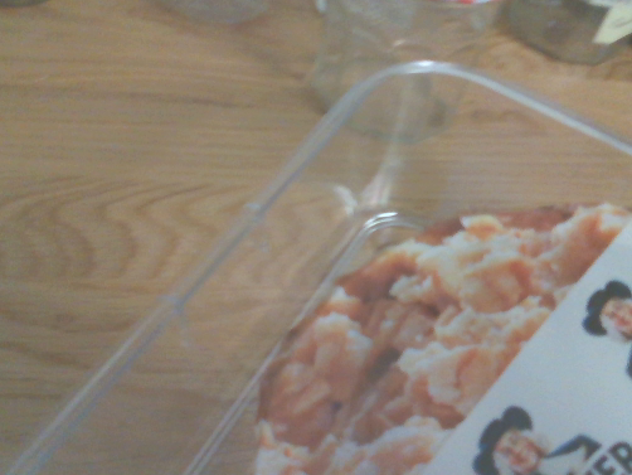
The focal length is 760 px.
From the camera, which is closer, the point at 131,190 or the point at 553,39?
the point at 131,190

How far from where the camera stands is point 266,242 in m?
0.308

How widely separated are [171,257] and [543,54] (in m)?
0.255

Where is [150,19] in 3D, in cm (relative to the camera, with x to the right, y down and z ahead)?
(-8.3, -10.9, 38.4)

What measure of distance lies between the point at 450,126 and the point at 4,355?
0.205 metres

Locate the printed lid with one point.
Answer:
[530, 387]

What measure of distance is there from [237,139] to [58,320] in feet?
0.379

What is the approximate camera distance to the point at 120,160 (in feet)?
1.057

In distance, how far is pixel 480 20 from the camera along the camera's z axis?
0.314 meters

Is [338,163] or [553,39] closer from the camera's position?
[338,163]

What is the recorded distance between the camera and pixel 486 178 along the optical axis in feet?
1.152

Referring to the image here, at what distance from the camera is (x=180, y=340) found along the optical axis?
0.273 m

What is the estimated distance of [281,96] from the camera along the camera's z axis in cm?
36.5

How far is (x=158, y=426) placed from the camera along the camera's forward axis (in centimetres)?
25.1

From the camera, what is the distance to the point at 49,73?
347mm

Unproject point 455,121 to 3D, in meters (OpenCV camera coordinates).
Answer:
(0.063, -0.053, 0.343)

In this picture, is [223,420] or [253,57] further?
[253,57]

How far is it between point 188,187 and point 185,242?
0.030m
